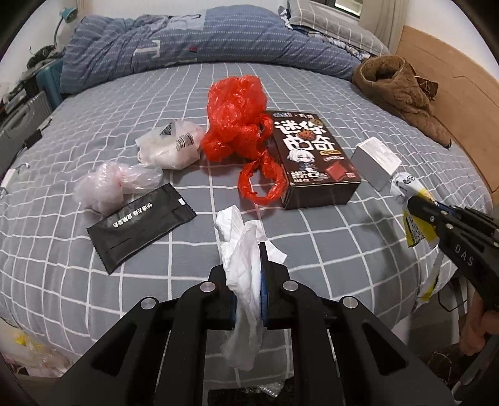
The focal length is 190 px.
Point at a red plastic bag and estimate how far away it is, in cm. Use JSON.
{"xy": [237, 118], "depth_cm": 19.8}
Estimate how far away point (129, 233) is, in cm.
17.2
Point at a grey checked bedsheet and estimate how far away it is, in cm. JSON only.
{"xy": [327, 250], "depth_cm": 18.3}
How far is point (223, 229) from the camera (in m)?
0.118
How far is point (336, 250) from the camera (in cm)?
18.2
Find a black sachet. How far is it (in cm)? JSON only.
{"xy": [140, 225], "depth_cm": 18.1}
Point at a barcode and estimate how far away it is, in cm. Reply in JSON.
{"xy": [185, 141], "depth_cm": 20.8}
